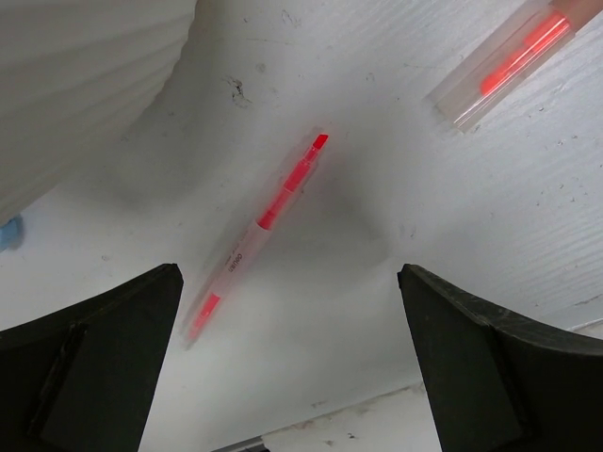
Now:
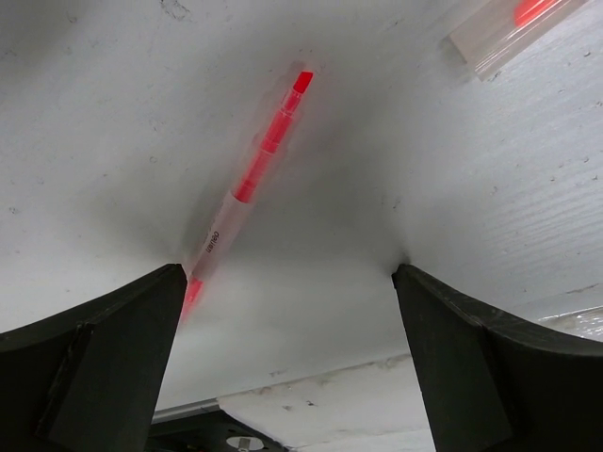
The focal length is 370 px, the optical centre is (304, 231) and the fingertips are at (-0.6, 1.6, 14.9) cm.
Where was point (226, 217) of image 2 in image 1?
[249, 242]
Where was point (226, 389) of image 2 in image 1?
[269, 425]
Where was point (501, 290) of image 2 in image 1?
[515, 305]
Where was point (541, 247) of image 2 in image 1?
[541, 262]
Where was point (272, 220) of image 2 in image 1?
[292, 245]
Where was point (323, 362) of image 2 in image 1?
[360, 389]
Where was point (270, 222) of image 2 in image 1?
[291, 247]
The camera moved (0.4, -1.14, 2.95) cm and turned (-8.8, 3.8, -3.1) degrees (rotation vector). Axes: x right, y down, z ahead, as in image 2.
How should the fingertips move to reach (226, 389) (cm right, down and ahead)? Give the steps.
Match in image 1: (269, 425)
Lens distortion: small
Corrected for the turn = (269, 425) rotated by (8.8, -3.8, 3.1) degrees = (239, 356)
Parallax in y = 356 - 389 = -33 px
Pixels from centre = 356 - 231 = 125 px
Depth = (focal length × move down - pixels from centre × move ahead) / parallax = (370 × (-1.14) - 125 × 2.95) / (-33) = (-421.8 - 368.75) / (-33) = -790.55 / (-33) = 24.0 cm
Right of the camera = (x - centre x) × depth / focal length = (226 - 304) × 24.0 / 370 = -5.1 cm
Down from the camera = (y - centre y) × depth / focal length = (389 - 231) × 24.0 / 370 = 10.2 cm
From the fingertips = (right, down, depth) - fingertips = (-5.1, 10.2, 24.0) - (-0.6, 1.6, 14.9) = (-4.5, 8.6, 9.1) cm
Between the fingers? no
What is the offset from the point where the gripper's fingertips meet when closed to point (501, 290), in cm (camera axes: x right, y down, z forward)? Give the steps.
Match in image 1: (515, 305)
Lens distortion: small
Corrected for the turn = (515, 305) rotated by (8.8, -3.8, 3.1) degrees = (477, 256)
Parallax in y = 256 - 290 = -34 px
Pixels from centre = 256 - 231 = 25 px
Depth = (focal length × move down - pixels from centre × move ahead) / parallax = (370 × (-1.14) - 25 × 2.95) / (-34) = (-421.8 - 73.75) / (-34) = -495.55 / (-34) = 14.6 cm
Right of the camera = (x - centre x) × depth / focal length = (501 - 304) × 14.6 / 370 = 7.8 cm
Down from the camera = (y - centre y) × depth / focal length = (290 - 231) × 14.6 / 370 = 2.3 cm
From the fingertips = (right, down, depth) - fingertips = (7.8, 2.3, 14.6) - (-0.6, 1.6, 14.9) = (8.4, 0.7, -0.3) cm
Between the fingers? no
